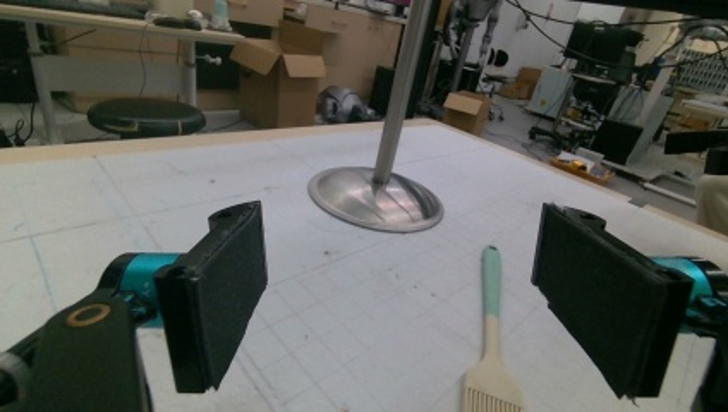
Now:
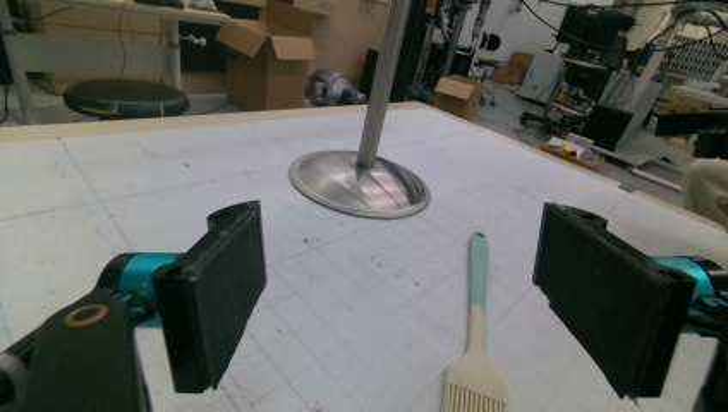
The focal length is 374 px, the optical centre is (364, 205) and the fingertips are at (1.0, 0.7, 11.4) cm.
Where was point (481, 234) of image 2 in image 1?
[494, 247]
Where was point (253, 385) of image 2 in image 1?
[284, 386]
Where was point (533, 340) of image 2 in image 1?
[546, 349]
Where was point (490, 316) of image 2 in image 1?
[504, 326]
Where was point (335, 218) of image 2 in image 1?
[353, 232]
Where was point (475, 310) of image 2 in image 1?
[490, 320]
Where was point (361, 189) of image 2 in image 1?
[377, 204]
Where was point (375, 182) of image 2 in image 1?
[390, 198]
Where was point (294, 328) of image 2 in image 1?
[320, 335]
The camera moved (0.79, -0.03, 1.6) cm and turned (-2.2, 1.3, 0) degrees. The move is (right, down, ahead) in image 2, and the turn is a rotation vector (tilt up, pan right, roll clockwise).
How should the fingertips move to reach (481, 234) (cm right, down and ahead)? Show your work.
Same point in image 1: (494, 247)
Lens distortion: small
Without the rotation = (494, 247) rotated by (2.2, -1.3, 0) degrees = (484, 232)
Parallax in x = 484 - 481 = 3 px, too small to triangulate
Estimated depth: about 33.9 cm
Right of the camera = (x - centre x) * depth / focal length = (481 - 364) * 33.9 / 374 = 10.6 cm
Down from the camera = (y - centre y) * depth / focal length = (234 - 205) * 33.9 / 374 = 2.6 cm
Offset = (right, down, depth) - fingertips = (10.6, 2.6, 33.9) - (1.0, 0.7, 11.4) = (9.6, 1.9, 22.5) cm
Between the fingers? no
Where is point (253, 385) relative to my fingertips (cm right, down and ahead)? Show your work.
Same point in image 1: (284, 386)
Lens distortion: small
Without the rotation = (284, 386) rotated by (2.2, -1.3, 0) degrees = (277, 369)
Parallax in x = 277 - 253 = 24 px
Pixels from centre = 277 - 364 = -87 px
Depth = (focal length * move right - pixels from centre * move ahead) / parallax = (374 * 0.79 - (-87) * 1.6) / 24 = (295.46 - (-139.2)) / 24 = 434.66 / 24 = 18.1 cm
Right of the camera = (x - centre x) * depth / focal length = (253 - 364) * 18.1 / 374 = -5.4 cm
Down from the camera = (y - centre y) * depth / focal length = (385 - 205) * 18.1 / 374 = 8.7 cm
Offset = (right, down, depth) - fingertips = (-5.4, 8.7, 18.1) - (1.0, 0.7, 11.4) = (-6.4, 8.0, 6.7) cm
Between the fingers? no
